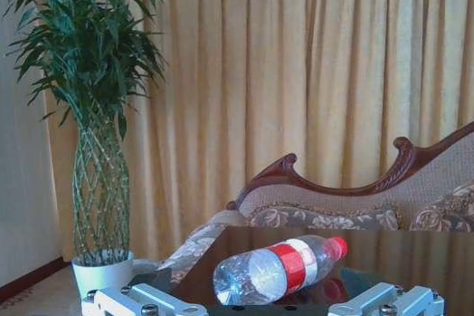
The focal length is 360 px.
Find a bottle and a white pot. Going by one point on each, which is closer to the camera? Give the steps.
Bottle: at (258, 277), depth ~ 39.0 cm
White pot: at (115, 275), depth ~ 191.1 cm
Compare the depths: 39.0 < 191.1
Answer: bottle
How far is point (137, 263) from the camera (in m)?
2.66
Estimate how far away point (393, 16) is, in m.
2.15
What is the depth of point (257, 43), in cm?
231.8
